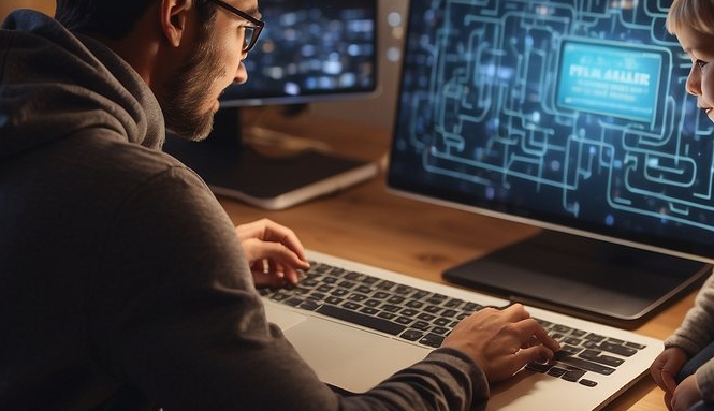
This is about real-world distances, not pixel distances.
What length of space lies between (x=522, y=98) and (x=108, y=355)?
741mm

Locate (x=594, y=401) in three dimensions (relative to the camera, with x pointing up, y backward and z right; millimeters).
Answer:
(-191, -1134, 232)

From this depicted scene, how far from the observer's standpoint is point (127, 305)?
933 millimetres

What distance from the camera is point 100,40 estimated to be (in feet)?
3.70

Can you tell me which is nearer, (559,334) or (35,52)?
(35,52)

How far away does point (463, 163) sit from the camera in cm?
157

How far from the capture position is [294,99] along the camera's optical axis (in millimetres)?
1809

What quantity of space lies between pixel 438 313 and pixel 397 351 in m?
0.10

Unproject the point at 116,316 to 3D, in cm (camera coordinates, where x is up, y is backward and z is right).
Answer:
(-9, -94, -19)

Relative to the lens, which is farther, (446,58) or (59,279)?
(446,58)

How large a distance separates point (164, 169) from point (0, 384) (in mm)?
225

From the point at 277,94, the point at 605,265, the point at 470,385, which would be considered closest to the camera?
the point at 470,385

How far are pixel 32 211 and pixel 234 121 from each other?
3.20 ft

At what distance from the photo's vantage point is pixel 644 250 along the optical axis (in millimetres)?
1552

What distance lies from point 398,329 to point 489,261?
27 cm

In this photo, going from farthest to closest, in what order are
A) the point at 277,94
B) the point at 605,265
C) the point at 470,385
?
the point at 277,94, the point at 605,265, the point at 470,385

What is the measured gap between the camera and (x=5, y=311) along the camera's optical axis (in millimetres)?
959

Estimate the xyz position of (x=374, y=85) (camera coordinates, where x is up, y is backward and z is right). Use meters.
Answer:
(0.19, -1.85, 0.03)

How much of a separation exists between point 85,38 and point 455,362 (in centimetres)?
47

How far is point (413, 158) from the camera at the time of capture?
1.61 meters

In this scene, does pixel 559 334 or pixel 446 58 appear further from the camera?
pixel 446 58

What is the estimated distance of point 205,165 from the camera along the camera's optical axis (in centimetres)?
184

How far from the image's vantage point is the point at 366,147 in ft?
6.64
